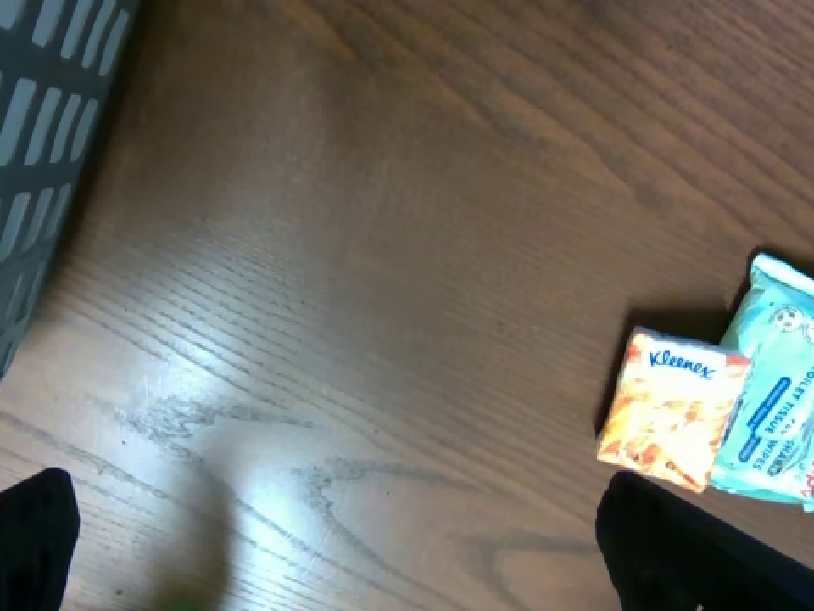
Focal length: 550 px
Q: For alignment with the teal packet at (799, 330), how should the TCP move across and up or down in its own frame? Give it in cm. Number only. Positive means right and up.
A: [24.1, -6.3]
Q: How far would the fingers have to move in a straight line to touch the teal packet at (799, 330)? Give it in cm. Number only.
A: 30.7
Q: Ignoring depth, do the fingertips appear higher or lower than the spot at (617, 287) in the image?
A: lower
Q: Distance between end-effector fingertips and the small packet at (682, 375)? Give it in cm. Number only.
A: 25.8
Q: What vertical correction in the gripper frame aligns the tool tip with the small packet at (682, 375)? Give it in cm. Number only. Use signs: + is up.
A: -8.3
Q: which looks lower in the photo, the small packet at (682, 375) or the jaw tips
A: the jaw tips
